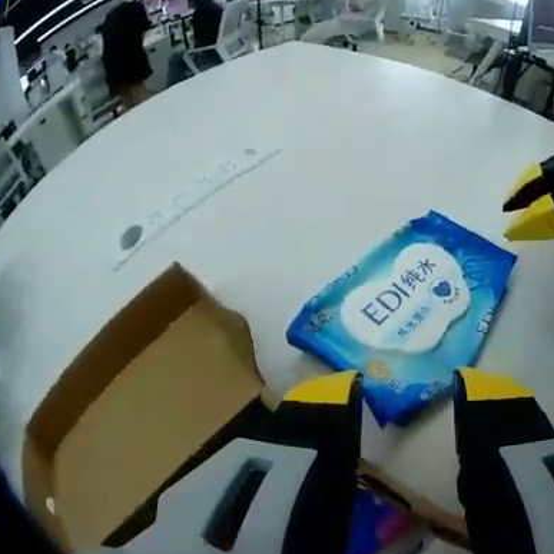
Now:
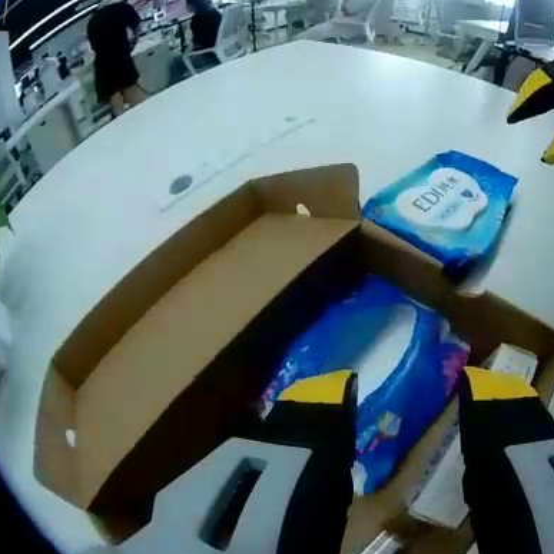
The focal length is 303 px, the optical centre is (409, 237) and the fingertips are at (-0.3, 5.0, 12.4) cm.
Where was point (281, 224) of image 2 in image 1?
[201, 335]
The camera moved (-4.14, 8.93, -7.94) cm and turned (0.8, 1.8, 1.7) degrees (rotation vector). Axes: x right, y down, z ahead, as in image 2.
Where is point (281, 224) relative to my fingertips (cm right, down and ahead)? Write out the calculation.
In image 1: (201, 335)
Lens distortion: too large to triangulate
Depth ≈ 24.4 cm
Right of the camera ≈ -11.0 cm
Down from the camera ≈ -1.2 cm
From the fingertips = (right, down, depth) − fingertips = (-11.0, -1.2, 24.4) − (-0.3, 5.0, 12.4) = (-10.7, -6.2, 12.0) cm
Between the fingers? no
